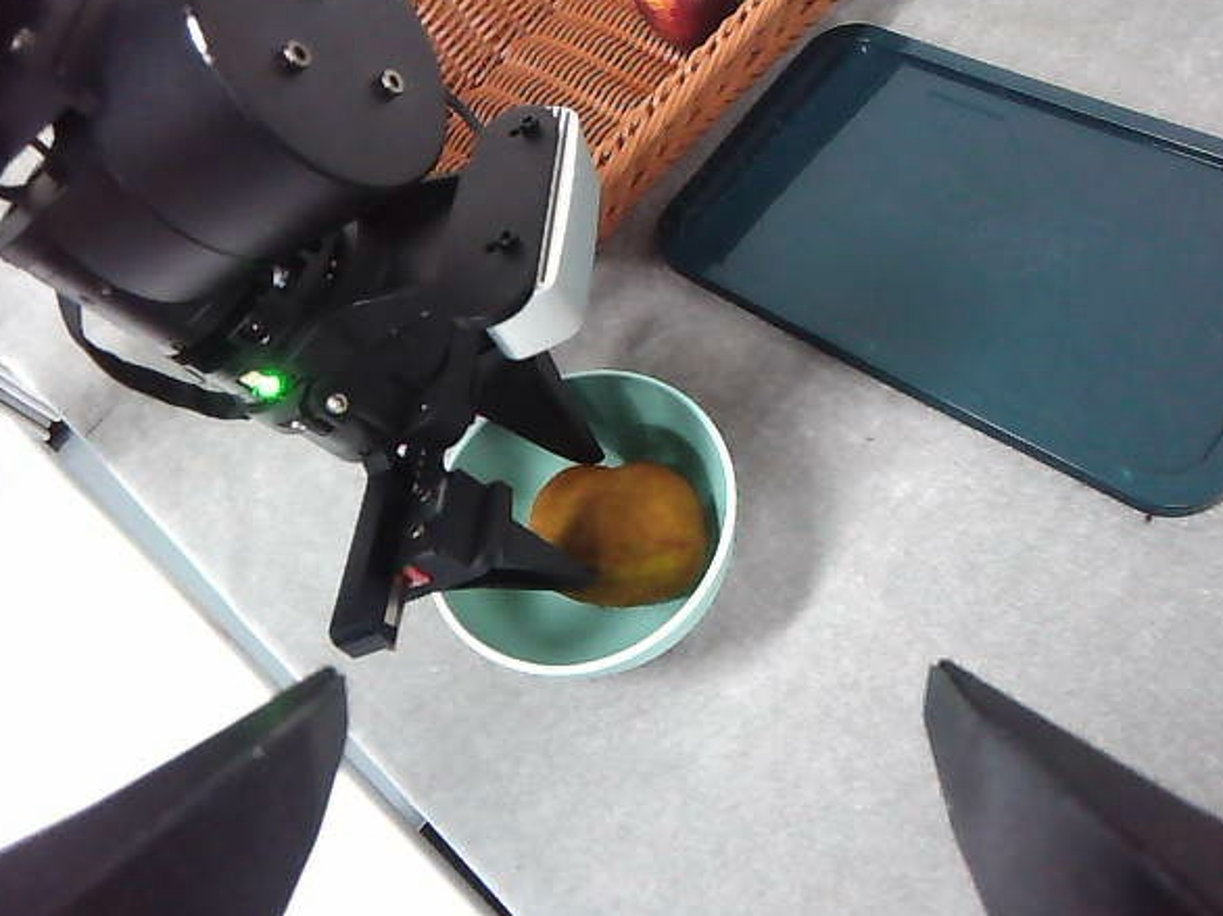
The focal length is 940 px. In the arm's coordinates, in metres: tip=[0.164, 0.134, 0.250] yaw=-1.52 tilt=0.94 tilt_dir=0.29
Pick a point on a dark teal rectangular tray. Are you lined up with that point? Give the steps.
Dark teal rectangular tray: at (996, 245)
Spot straight below the gripper: (842, 893)
Error right in the picture ~ 0.091 m
Error up in the picture ~ 0.248 m
Picture right, in the arm's axes = (cos(yaw), sin(yaw)) = (cos(-1.52), sin(-1.52)) = (0.051, -0.999)
Picture up, in the arm's axes = (-sin(yaw), cos(yaw)) = (0.999, 0.051)
Move = error right * picture right + error up * picture up = 0.091 * (0.051, -0.999) + 0.248 * (0.999, 0.051) = (0.252, -0.078) m
New position = tip + move = (0.164, 0.134) + (0.252, -0.078) = (0.416, 0.056) m
Distance to move = sqrt(0.252**2 + (-0.078)**2) = 0.264 m
Lined up (within 0.02 m)? 0.264 >= 0.02, so no
